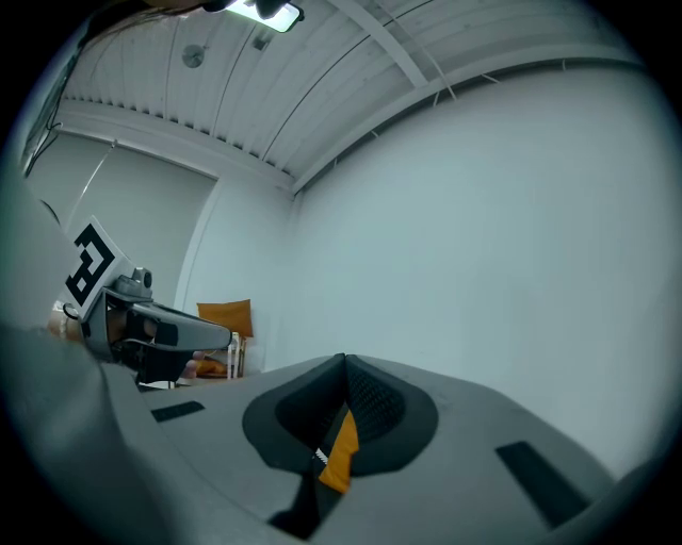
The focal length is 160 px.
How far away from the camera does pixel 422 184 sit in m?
0.866

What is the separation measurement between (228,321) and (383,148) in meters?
2.281

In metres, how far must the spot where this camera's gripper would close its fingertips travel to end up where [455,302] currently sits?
0.693

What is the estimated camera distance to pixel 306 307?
55.02 inches

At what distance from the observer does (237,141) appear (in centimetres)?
155.9

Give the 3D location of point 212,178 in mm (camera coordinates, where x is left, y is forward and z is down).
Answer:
(1732, 1608, -1219)

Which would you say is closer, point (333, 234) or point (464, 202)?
point (464, 202)

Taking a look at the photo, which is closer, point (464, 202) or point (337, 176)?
point (464, 202)

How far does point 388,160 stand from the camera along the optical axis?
114.7 cm

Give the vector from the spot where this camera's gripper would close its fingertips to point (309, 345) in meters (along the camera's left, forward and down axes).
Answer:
(0.272, 1.114, 0.550)

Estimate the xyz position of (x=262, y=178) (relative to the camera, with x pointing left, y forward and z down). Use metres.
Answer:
(1.161, 1.982, -1.318)

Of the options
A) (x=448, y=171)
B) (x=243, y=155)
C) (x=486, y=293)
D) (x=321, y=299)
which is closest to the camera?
(x=486, y=293)

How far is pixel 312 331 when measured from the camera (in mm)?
1239

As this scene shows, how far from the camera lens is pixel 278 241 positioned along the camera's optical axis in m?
2.047

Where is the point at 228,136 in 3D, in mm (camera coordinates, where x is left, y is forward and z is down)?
(1507, 1471, -1749)

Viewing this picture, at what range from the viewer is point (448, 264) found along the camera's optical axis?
665 millimetres

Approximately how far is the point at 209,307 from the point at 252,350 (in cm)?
68.4

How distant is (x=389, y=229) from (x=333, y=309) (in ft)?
2.188

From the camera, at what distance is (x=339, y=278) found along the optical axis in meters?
1.179

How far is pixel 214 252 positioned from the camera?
1.517 m

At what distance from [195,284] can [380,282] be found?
1830mm

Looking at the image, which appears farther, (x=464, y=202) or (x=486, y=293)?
(x=464, y=202)

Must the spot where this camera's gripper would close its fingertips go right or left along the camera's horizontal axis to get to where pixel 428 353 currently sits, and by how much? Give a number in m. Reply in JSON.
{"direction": "right", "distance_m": 0.377}

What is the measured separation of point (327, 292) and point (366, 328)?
0.456 meters

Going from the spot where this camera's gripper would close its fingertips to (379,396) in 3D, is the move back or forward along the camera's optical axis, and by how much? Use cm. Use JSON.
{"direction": "back", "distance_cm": 3.6}

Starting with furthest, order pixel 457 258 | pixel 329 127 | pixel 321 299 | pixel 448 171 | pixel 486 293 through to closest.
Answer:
pixel 329 127 > pixel 321 299 > pixel 448 171 > pixel 457 258 > pixel 486 293

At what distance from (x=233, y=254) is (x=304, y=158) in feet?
5.070
